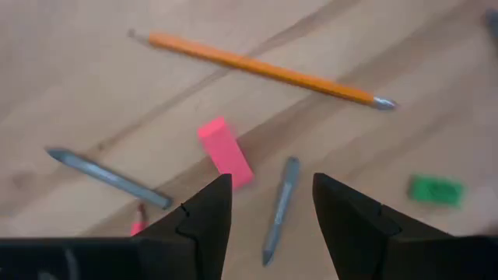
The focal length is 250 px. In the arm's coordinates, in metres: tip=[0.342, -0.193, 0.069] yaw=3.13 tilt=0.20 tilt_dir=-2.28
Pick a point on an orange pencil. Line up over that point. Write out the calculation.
Orange pencil: at (264, 71)
Where the gripper would land: (251, 147)
Error right in the image ≈ 0.009 m
Error up in the image ≈ 0.054 m
Image right, in the arm's axes = (cos(yaw), sin(yaw)) = (cos(3.13), sin(3.13)) = (-1.000, 0.012)
Image up, in the arm's axes = (-sin(yaw), cos(yaw)) = (-0.012, -1.000)
Move = error right × image right + error up × image up = 0.009 × (-1.000, 0.012) + 0.054 × (-0.012, -1.000) = (-0.010, -0.054) m
Target = tip + move = (0.342, -0.193) + (-0.010, -0.054) = (0.332, -0.247) m
Length of the move = √((-0.010)² + (-0.054)²) = 0.055 m
Already lined up (within 0.02 m)? 0.055 ≥ 0.02, so no
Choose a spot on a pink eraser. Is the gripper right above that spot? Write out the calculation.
Pink eraser: at (226, 152)
Where the gripper would land: (251, 147)
Error right in the image ≈ -0.018 m
Error up in the image ≈ -0.003 m
Image right, in the arm's axes = (cos(yaw), sin(yaw)) = (cos(3.13), sin(3.13)) = (-1.000, 0.012)
Image up, in the arm's axes = (-sin(yaw), cos(yaw)) = (-0.012, -1.000)
Move = error right × image right + error up × image up = -0.018 × (-1.000, 0.012) + (-0.003) × (-0.012, -1.000) = (0.018, 0.003) m
Target = tip + move = (0.342, -0.193) + (0.018, 0.003) = (0.360, -0.190) m
Length of the move = √(0.018² + 0.003²) = 0.018 m
Lined up (within 0.02 m)? 0.018 < 0.02, so yes
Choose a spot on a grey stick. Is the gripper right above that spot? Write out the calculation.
Grey stick: at (279, 204)
Where the gripper would land: (251, 147)
Error right in the image ≈ 0.022 m
Error up in the image ≈ -0.044 m
Image right, in the arm's axes = (cos(yaw), sin(yaw)) = (cos(3.13), sin(3.13)) = (-1.000, 0.012)
Image up, in the arm's axes = (-sin(yaw), cos(yaw)) = (-0.012, -1.000)
Move = error right × image right + error up × image up = 0.022 × (-1.000, 0.012) + (-0.044) × (-0.012, -1.000) = (-0.021, 0.044) m
Target = tip + move = (0.342, -0.193) + (-0.021, 0.044) = (0.321, -0.149) m
Length of the move = √((-0.021)² + 0.044²) = 0.049 m
Lined up (within 0.02 m)? 0.049 ≥ 0.02, so no
